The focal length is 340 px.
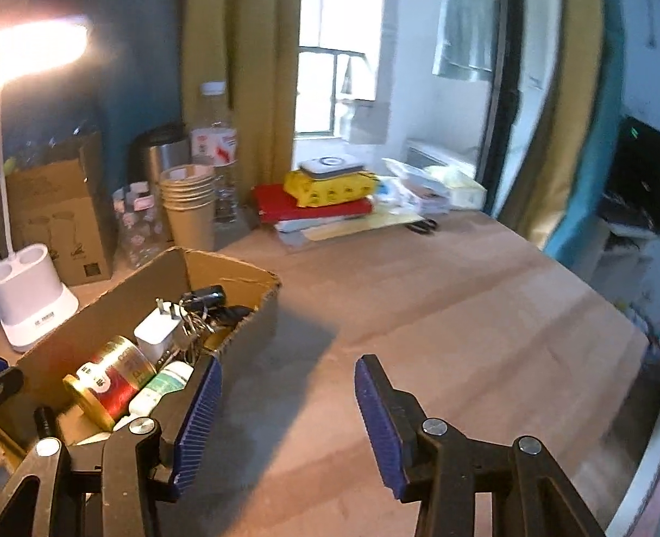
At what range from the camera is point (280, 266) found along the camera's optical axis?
1.404ft

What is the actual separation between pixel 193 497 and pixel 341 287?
0.281 meters

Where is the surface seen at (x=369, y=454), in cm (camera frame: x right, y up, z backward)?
(3.4, -14.1, -22.8)

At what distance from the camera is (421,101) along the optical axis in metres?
2.243

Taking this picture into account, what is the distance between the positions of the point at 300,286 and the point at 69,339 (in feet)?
0.854

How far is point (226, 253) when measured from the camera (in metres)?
0.443

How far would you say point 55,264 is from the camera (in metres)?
0.318

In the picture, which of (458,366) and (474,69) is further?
(474,69)

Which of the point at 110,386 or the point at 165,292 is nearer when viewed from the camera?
the point at 110,386

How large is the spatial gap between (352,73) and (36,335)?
7.775 feet

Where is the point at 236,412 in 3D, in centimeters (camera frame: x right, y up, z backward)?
(-7.3, -11.7, -24.7)

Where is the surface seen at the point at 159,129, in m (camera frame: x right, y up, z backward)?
(-0.230, 0.195, -0.392)

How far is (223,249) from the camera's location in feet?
1.479

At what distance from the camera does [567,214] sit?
0.866 m

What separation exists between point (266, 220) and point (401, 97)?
7.092ft

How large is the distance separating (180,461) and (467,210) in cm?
66.7

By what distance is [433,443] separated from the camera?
7.1 centimetres

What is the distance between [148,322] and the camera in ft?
0.787

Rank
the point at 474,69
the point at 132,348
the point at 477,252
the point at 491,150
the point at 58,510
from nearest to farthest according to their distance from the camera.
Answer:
1. the point at 58,510
2. the point at 132,348
3. the point at 477,252
4. the point at 491,150
5. the point at 474,69

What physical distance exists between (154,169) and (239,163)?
0.148 metres

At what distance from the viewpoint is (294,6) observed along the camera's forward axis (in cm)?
37.4

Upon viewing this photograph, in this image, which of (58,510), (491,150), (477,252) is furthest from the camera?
(491,150)

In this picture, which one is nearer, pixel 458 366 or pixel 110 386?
pixel 110 386
